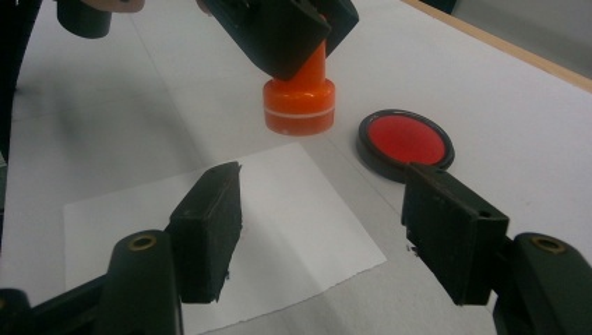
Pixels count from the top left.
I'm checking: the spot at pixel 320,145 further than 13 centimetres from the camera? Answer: yes
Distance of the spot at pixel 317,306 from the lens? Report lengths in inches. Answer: 5.7
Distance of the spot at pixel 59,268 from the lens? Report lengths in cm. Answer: 14.6
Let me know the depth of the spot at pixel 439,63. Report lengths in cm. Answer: 33.4
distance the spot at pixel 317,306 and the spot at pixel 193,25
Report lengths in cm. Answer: 32.3
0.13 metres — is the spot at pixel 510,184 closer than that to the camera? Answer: no
